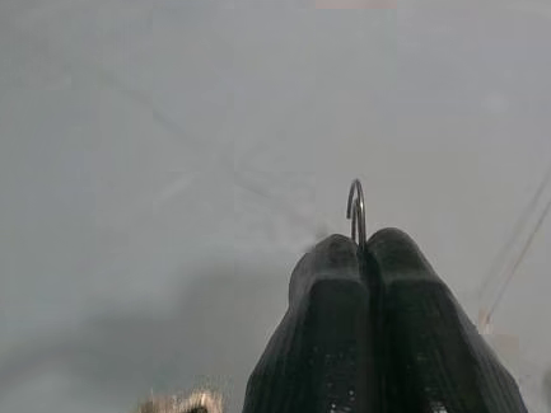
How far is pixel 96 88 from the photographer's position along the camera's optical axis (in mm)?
248

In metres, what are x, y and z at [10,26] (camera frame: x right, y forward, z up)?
(-0.156, 0.321, 0.106)

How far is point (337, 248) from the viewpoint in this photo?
0.306 ft

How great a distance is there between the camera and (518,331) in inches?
4.80

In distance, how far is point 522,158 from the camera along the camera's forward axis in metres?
0.176

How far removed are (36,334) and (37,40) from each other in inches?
8.60

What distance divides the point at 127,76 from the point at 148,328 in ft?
0.512

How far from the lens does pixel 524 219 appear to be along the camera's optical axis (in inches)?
6.00

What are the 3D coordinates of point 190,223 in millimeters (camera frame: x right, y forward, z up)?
(-27, 167, -6)

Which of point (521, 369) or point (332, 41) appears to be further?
point (332, 41)

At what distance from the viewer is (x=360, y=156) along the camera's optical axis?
0.186 meters

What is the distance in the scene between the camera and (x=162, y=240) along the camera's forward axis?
162 millimetres

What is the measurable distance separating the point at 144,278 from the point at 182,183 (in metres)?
0.046

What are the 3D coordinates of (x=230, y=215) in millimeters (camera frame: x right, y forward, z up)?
(-14, 168, -3)

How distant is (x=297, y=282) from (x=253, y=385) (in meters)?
0.026

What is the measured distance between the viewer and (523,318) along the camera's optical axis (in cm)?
12.5

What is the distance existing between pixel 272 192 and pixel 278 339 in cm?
10.7

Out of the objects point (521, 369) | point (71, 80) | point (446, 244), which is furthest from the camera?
point (71, 80)

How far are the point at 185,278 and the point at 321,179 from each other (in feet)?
0.193

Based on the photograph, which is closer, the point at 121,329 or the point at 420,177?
the point at 121,329

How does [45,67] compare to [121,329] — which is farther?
[45,67]

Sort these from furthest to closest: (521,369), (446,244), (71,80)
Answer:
1. (71,80)
2. (446,244)
3. (521,369)

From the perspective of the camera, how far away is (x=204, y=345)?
0.129 meters
